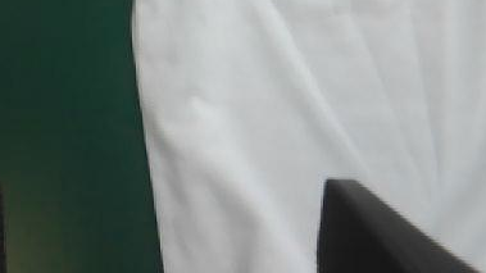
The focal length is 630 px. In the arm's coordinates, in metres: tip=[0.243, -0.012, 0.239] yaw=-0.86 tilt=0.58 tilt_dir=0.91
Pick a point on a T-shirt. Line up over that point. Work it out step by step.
T-shirt: at (353, 4)
Spot straight below the gripper: (210, 202)
Offset right in the image: about 0.067 m
Offset up in the image: about 0.086 m
Image right, in the arm's axes = (cos(yaw), sin(yaw)) = (cos(-0.86), sin(-0.86)) = (0.652, -0.758)
Image up, in the arm's axes = (-sin(yaw), cos(yaw)) = (0.758, 0.652)
Move = offset right * image right + offset up * image up = 0.067 * (0.652, -0.758) + 0.086 * (0.758, 0.652) = (0.109, 0.005) m
Goal = tip + move = (0.243, -0.012) + (0.109, 0.005) = (0.352, -0.007) m
Length of the move = sqrt(0.109^2 + 0.005^2) = 0.109 m
Lined up already (within 0.02 m)? 0.109 >= 0.02, so no
